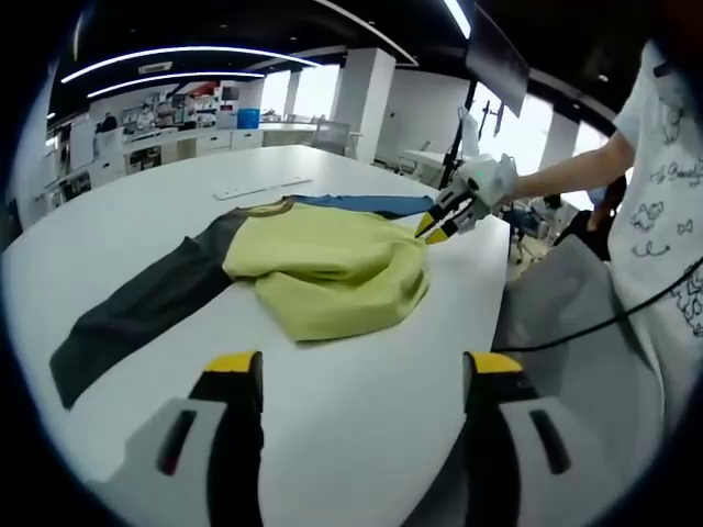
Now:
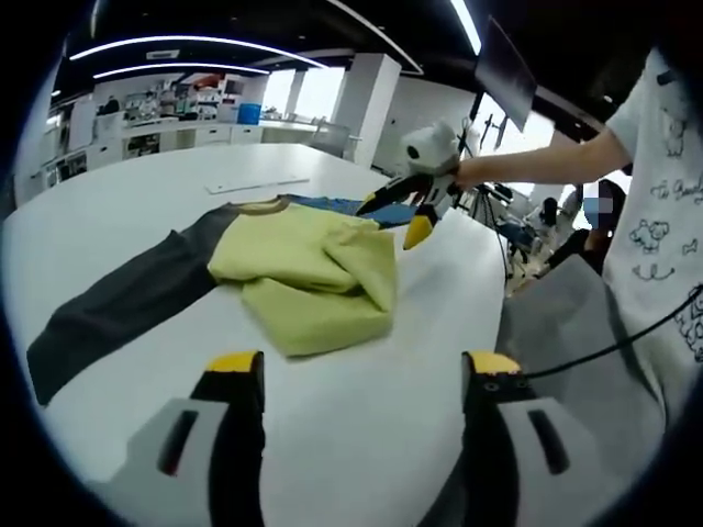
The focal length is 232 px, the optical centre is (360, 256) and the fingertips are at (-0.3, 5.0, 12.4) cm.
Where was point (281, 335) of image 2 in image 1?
[293, 325]
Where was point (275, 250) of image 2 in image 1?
[284, 248]
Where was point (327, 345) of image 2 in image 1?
[339, 332]
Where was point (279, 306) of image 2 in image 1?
[290, 298]
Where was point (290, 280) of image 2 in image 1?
[300, 272]
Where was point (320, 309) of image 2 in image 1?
[330, 298]
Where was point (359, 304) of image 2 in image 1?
[369, 292]
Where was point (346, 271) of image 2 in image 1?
[353, 262]
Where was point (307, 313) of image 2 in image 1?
[317, 303]
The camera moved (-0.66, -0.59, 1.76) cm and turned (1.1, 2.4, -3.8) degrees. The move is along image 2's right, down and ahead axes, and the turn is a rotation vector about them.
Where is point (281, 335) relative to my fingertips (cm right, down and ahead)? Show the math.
Same point in image 1: (293, 325)
Lens distortion: too large to triangulate
Depth ≈ 19.5 cm
Right of the camera ≈ -7.3 cm
Down from the camera ≈ 7.3 cm
Offset = (right, down, depth) − fingertips = (-7.3, 7.3, 19.5) − (-0.3, 5.0, 12.4) = (-7.0, 2.3, 7.1) cm
Between the fingers? no
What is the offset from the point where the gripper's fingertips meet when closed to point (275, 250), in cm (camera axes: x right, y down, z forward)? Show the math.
Same point in image 1: (284, 248)
Lens distortion: small
Without the rotation = (284, 248) rotated by (-1.1, -2.4, 3.8) degrees = (274, 247)
Shift in y = 247 − 250 = -3 px, too small to triangulate
Depth ≈ 29.7 cm
Right of the camera ≈ -11.5 cm
Down from the camera ≈ -0.8 cm
Offset = (right, down, depth) − fingertips = (-11.5, -0.8, 29.7) − (-0.3, 5.0, 12.4) = (-11.2, -5.8, 17.3) cm
Between the fingers? no
